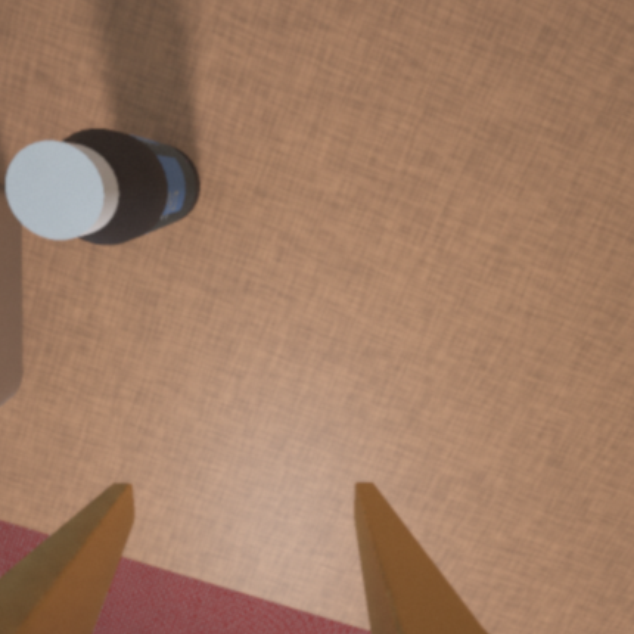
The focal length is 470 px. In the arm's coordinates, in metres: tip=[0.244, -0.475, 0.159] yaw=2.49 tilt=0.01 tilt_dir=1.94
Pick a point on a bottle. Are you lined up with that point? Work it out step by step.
Bottle: at (99, 187)
Going straight down, the gripper lands at: (273, 283)
Offset right in the picture ≈ -0.050 m
Offset up in the picture ≈ 0.059 m
Picture right, in the arm's axes = (cos(yaw), sin(yaw)) = (cos(2.49), sin(2.49)) = (-0.795, 0.606)
Picture up, in the arm's axes = (-sin(yaw), cos(yaw)) = (-0.606, -0.795)
Move = offset right * picture right + offset up * picture up = -0.050 * (-0.795, 0.606) + 0.059 * (-0.606, -0.795) = (0.004, -0.077) m
Goal = tip + move = (0.244, -0.475) + (0.004, -0.077) = (0.248, -0.552) m
Length of the move = sqrt(0.004^2 + (-0.077)^2) = 0.077 m
Lined up (within 0.02 m)? 0.077 >= 0.02, so no
